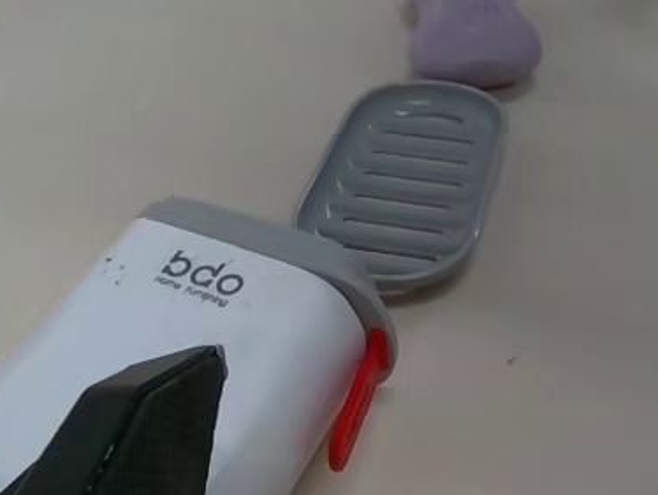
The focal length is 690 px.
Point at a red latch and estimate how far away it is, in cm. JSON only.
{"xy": [370, 374], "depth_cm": 15.2}
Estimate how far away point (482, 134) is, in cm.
22.5
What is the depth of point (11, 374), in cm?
13.4
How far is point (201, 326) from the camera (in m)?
0.14
